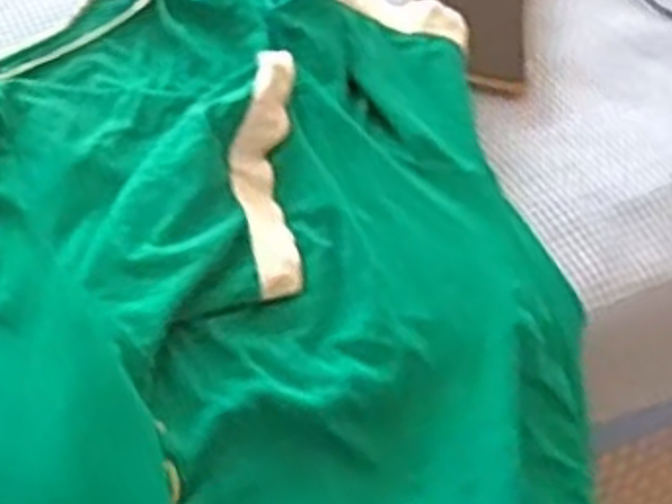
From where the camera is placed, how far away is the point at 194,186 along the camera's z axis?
1.866 ft

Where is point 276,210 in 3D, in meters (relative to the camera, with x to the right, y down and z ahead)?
(-0.032, -0.023, 0.597)

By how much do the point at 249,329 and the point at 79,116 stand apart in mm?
161

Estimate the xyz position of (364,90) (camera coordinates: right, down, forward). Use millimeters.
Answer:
(15, -94, 658)

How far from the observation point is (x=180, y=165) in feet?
1.888

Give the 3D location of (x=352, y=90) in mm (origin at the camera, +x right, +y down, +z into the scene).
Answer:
(8, -94, 657)

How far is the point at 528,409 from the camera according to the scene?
58.6 centimetres

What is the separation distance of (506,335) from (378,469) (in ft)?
0.330

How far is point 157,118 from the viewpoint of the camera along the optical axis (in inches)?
24.82

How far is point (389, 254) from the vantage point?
59.6cm

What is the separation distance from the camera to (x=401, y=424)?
551 mm

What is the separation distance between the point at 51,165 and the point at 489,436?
25.5cm

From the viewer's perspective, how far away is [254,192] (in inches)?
23.76

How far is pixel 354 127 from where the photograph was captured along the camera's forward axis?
64.0 centimetres

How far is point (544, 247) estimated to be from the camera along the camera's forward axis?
24.63 inches
